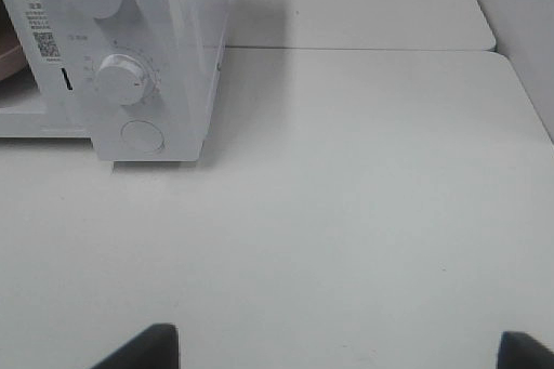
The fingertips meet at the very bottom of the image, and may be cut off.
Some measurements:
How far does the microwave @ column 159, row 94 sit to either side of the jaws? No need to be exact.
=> 14 centimeters to the left.
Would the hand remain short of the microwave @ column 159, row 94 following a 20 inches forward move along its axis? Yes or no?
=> No.
